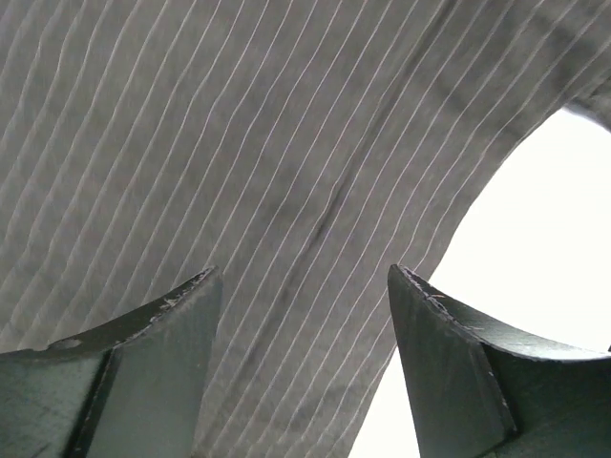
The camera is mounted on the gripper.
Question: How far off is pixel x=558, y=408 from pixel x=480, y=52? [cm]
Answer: The 3D distance between pixel x=480, y=52 and pixel x=558, y=408 comes to 20.6 cm.

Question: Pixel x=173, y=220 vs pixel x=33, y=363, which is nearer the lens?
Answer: Measured from the camera, the closer of pixel x=173, y=220 and pixel x=33, y=363 is pixel x=33, y=363.

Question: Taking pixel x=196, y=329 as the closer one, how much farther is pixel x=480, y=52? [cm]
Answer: The difference in camera distance, pixel x=480, y=52 minus pixel x=196, y=329, is 9.1 cm.

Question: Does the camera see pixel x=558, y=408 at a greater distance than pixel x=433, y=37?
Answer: Nope

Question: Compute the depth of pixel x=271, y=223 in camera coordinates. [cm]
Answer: By my estimate, pixel x=271, y=223 is 21.4 cm from the camera.

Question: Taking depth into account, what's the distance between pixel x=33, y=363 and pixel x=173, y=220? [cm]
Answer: Pixel x=33, y=363 and pixel x=173, y=220 are 16.5 cm apart.

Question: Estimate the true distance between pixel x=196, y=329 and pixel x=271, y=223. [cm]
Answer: The segment joining pixel x=196, y=329 and pixel x=271, y=223 has a length of 10.6 cm.

